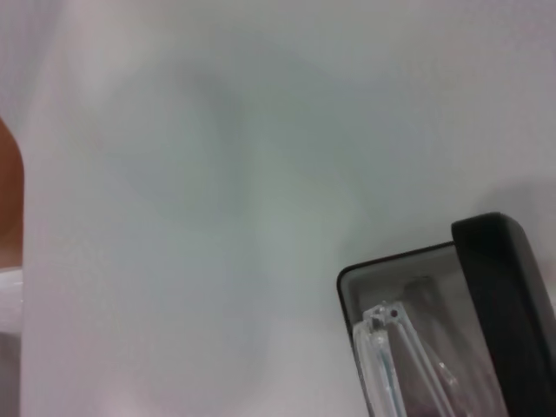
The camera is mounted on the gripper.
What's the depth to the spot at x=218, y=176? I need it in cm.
It's roughly 26.4 centimeters from the lens.

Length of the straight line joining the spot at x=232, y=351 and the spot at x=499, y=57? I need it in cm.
Roughly 19.0 centimeters in a straight line.

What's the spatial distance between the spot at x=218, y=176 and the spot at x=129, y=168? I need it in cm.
Straight line: 4.7 centimeters.

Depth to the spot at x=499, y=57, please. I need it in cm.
Approximately 25.6 centimeters.

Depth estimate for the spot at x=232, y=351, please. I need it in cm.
Estimated at 24.7 centimeters.

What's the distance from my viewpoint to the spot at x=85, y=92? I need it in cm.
Roughly 28.3 centimeters.

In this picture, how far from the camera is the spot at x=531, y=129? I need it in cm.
It's 24.7 centimeters away.

